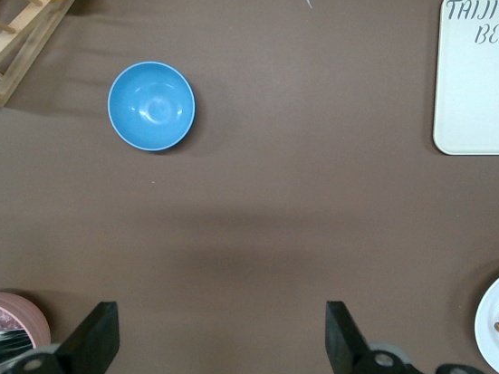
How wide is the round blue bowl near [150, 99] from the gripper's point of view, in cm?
13.1
